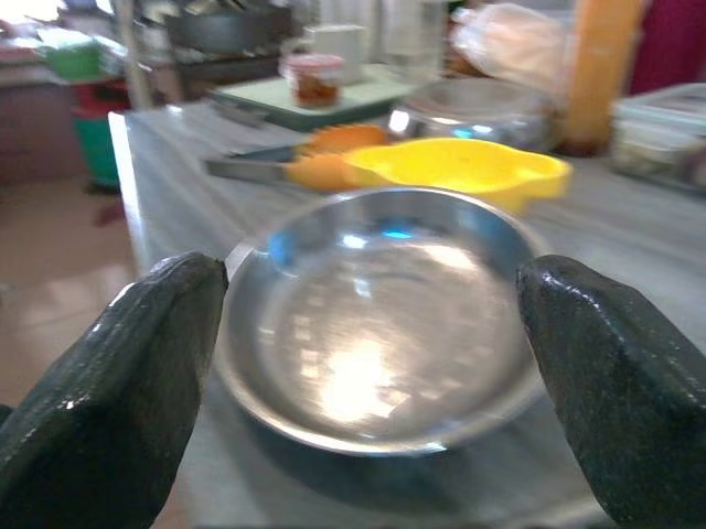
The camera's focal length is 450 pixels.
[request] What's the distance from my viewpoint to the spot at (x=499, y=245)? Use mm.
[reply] Looks like 241mm.
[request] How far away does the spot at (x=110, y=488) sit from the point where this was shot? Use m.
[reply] About 0.058m from the camera.
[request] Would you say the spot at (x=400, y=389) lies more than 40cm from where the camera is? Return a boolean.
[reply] False
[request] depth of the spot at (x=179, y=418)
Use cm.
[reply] Roughly 7.1cm.
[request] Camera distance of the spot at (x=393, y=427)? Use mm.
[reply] The spot at (x=393, y=427) sits about 187mm away.
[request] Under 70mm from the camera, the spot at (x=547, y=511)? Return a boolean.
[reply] False
